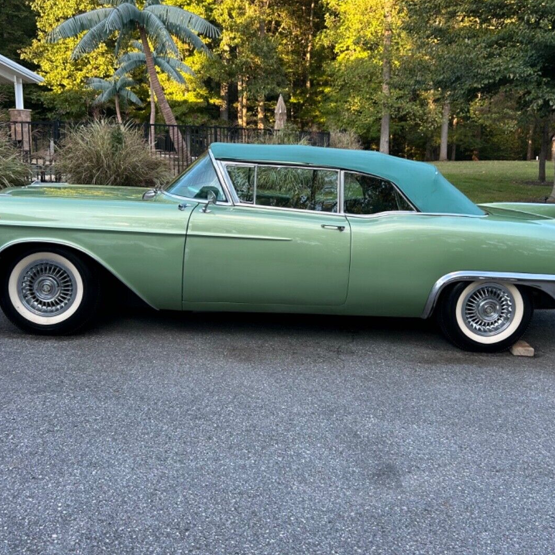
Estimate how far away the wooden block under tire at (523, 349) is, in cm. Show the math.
Edges: (510, 348), (534, 350)
True span ≈ 18.4 cm
Apparent span = √((534 - 510)² + (350 - 348)²) = 24 px
Focal length ≈ 570 px
Depth = focal length · true span / apparent span = 570 · 18.4 / 24 = 437.0 cm
